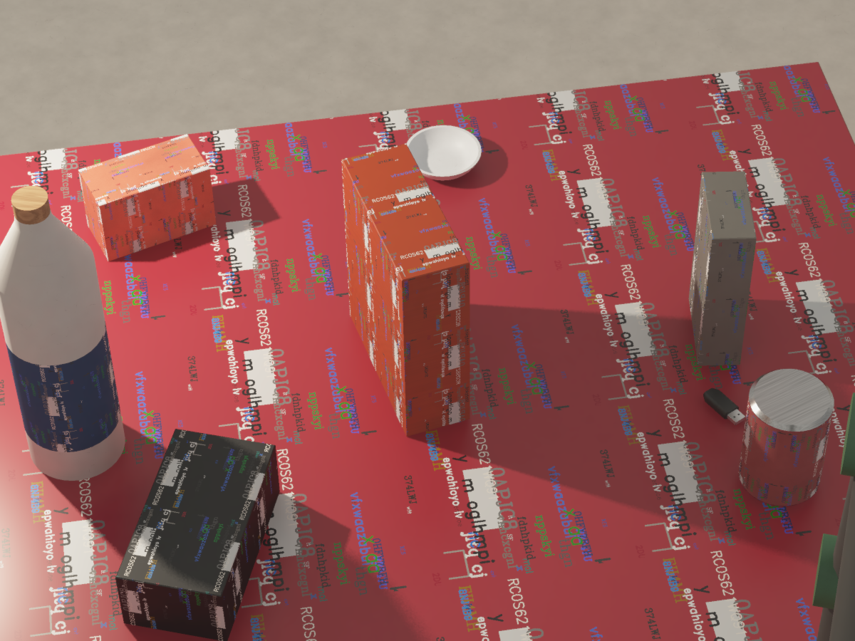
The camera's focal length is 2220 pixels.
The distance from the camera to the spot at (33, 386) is 1.93 m.
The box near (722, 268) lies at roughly 2.01 m from the camera.
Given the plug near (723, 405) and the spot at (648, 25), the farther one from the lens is the spot at (648, 25).
